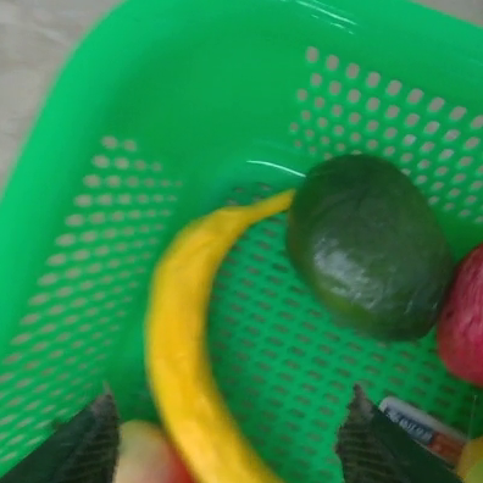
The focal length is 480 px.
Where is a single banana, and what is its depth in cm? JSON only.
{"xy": [189, 372], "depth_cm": 19.7}
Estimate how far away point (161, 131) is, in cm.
18.1
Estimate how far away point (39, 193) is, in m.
0.15
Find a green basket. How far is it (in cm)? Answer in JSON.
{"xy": [196, 44], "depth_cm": 15.9}
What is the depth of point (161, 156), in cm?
19.1
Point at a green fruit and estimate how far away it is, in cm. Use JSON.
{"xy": [368, 244], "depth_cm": 17.5}
